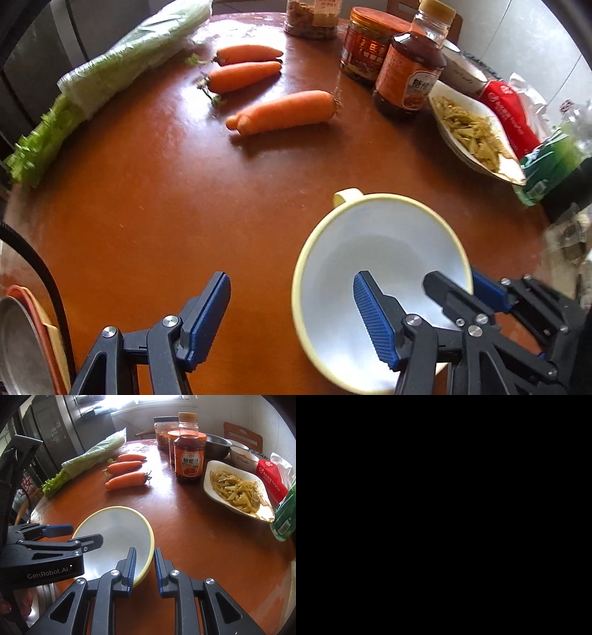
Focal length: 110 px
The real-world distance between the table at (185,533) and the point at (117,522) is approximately 3.9 inches.
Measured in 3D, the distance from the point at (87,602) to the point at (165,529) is 5.6 inches.
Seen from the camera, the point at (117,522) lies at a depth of 6.1 inches.
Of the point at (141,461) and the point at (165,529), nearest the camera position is the point at (165,529).
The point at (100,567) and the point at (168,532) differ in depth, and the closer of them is the point at (100,567).
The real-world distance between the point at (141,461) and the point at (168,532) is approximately 9.4 inches.
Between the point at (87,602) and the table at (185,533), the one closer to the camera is the point at (87,602).
